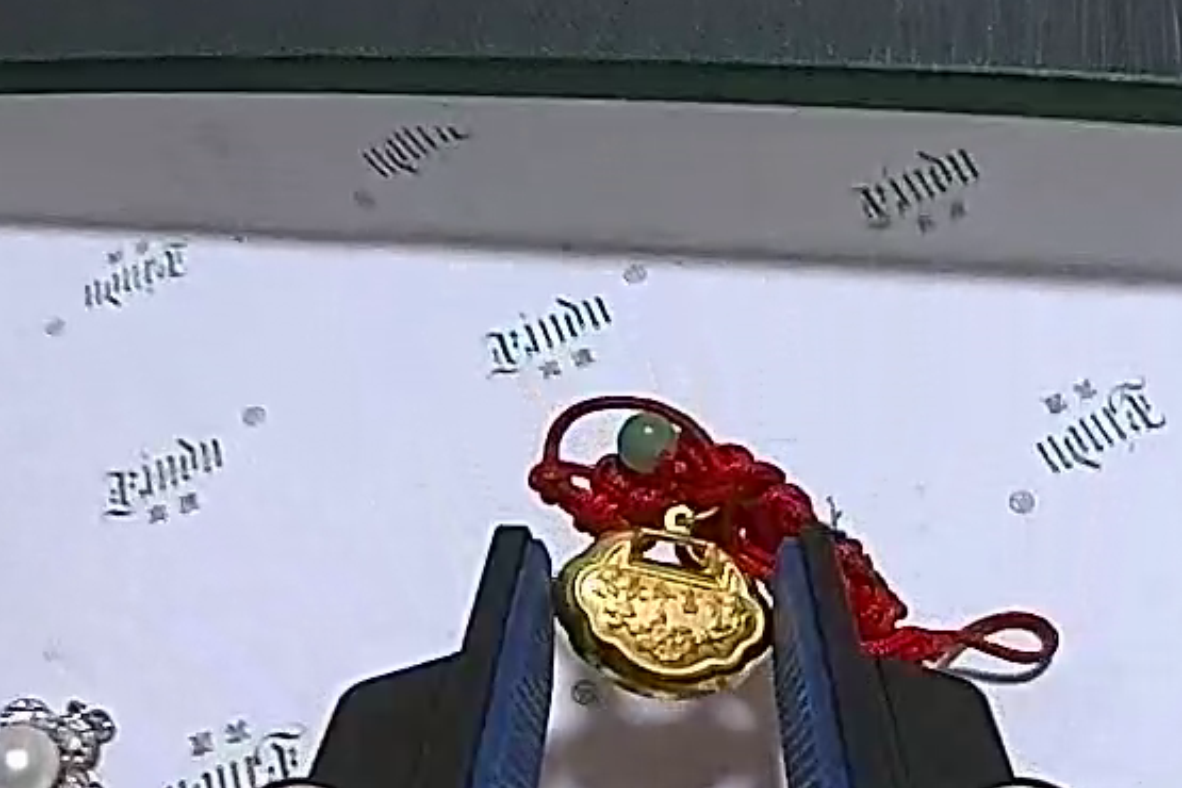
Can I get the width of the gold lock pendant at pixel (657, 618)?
roughly 1.9 cm

